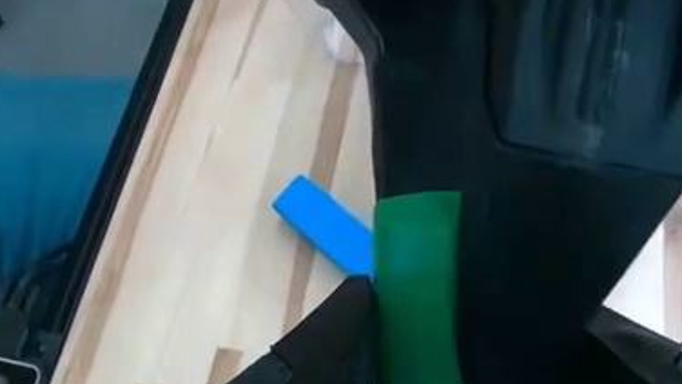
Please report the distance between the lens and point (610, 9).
About 6.3 centimetres from the camera.
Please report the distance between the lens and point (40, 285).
About 35.7 centimetres from the camera.
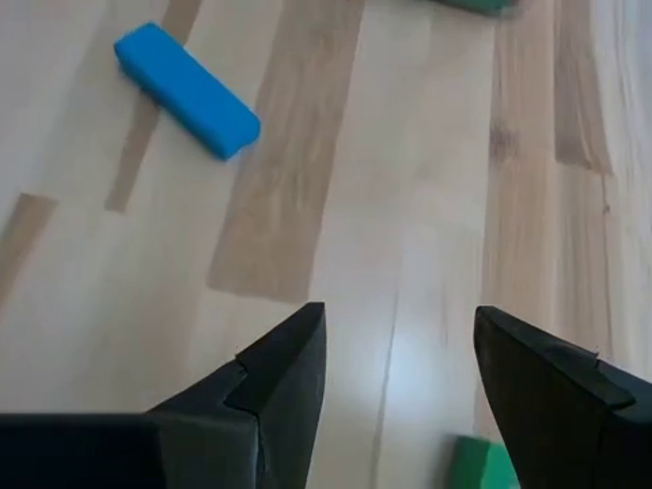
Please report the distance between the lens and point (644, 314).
About 22.9 centimetres from the camera.
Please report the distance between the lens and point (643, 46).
About 29.7 centimetres from the camera.
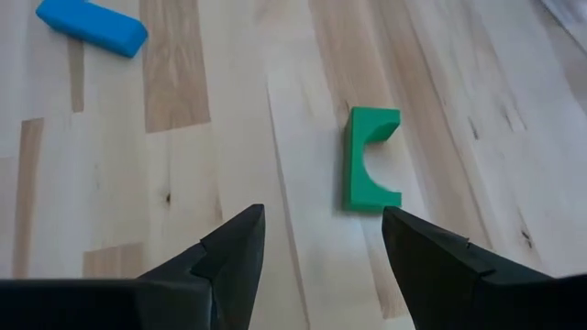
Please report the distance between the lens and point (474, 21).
About 23.1 centimetres from the camera.
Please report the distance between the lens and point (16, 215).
About 19.1 centimetres from the camera.
